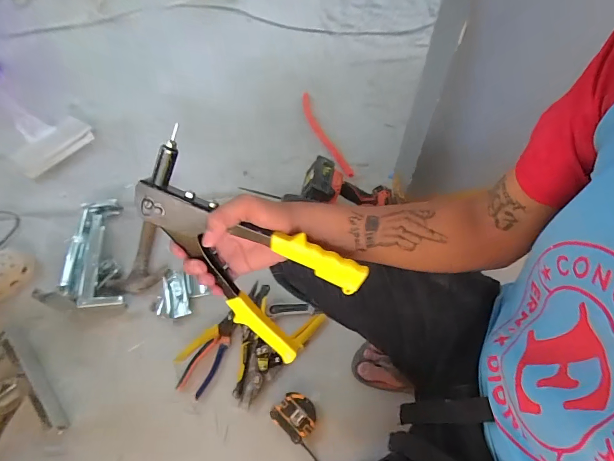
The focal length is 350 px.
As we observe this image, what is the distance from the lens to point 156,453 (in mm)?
639

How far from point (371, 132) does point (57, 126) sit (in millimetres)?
931

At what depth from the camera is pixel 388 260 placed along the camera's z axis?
42.1cm

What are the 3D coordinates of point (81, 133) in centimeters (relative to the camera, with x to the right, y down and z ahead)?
(-64.3, -27.5, 101.1)

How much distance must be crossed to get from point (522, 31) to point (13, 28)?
1574mm

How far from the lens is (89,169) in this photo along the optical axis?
103.7 cm

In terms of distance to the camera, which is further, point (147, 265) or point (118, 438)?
point (147, 265)

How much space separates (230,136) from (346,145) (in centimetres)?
38.5

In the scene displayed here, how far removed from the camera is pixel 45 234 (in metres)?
0.902

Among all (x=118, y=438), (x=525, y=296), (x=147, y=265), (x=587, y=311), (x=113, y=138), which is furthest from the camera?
(x=113, y=138)

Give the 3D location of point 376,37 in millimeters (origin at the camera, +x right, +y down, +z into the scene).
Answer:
(264, -723, 1307)

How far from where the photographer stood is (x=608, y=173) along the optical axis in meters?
0.227

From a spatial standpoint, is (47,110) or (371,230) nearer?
(371,230)

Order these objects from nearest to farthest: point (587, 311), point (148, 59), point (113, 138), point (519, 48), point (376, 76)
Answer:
1. point (587, 311)
2. point (519, 48)
3. point (113, 138)
4. point (376, 76)
5. point (148, 59)

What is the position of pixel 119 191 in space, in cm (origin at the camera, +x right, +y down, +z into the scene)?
(-52.4, -10.7, 98.8)

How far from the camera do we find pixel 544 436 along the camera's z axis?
25.8 cm

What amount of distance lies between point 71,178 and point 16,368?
539 mm

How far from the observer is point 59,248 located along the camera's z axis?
88.6 cm

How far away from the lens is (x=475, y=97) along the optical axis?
0.580 meters

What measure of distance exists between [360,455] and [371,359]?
16.7cm

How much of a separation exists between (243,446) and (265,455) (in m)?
0.044

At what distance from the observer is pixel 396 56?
1.247 meters

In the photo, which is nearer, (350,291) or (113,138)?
(350,291)
